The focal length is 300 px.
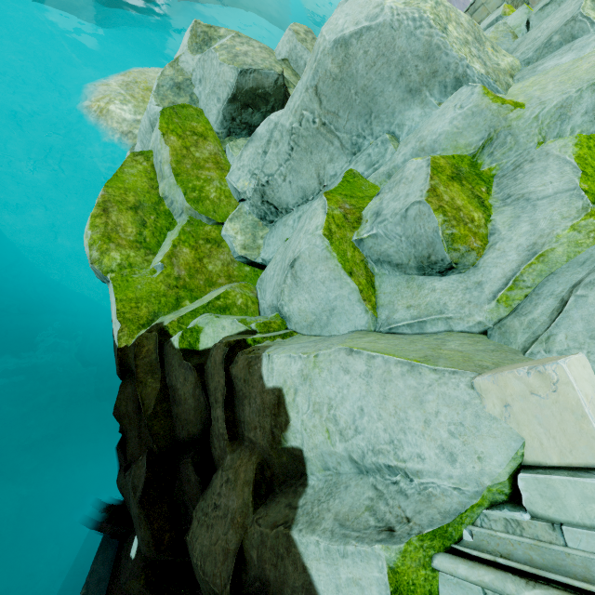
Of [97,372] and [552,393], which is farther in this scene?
[97,372]

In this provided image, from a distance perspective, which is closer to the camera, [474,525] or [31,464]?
[474,525]

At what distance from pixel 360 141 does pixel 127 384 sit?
6258 millimetres

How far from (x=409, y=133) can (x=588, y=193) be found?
275cm

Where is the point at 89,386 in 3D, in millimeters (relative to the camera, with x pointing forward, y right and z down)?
(7625, -5326, 2276)

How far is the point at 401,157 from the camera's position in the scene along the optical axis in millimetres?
4527

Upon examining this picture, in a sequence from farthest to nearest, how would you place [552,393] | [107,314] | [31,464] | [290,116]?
[107,314], [31,464], [290,116], [552,393]

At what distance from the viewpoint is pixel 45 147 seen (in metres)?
9.26

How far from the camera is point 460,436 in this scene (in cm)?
180

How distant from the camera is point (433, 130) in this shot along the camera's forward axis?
4160mm

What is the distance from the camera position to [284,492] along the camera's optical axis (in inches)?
117

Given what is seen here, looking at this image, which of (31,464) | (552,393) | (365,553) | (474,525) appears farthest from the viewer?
(31,464)

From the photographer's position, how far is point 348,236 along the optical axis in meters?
4.04

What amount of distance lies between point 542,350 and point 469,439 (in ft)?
3.25

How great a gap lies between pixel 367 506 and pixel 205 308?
4.44 m

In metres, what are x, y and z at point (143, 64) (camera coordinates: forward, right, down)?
(12.34, -6.38, -9.66)

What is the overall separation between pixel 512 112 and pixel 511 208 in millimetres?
1366

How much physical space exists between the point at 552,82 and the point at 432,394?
14.3 ft

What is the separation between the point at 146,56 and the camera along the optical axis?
12852mm

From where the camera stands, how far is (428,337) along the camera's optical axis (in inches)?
123

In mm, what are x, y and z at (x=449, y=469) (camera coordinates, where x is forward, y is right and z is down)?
(1815, 928, 1047)

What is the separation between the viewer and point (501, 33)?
23.5 ft

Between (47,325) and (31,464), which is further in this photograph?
(47,325)
